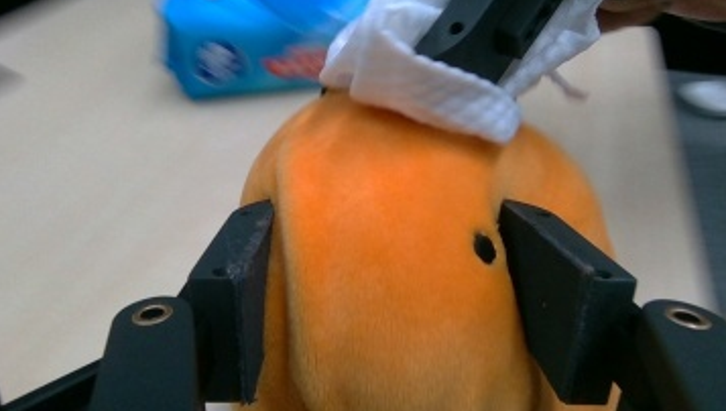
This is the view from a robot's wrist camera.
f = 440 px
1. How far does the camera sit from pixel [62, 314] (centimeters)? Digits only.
20.0
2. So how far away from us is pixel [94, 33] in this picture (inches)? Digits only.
16.4
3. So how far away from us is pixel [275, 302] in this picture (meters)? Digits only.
0.082
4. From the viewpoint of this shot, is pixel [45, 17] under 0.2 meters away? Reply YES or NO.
NO
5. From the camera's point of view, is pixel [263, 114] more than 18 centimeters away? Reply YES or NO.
YES
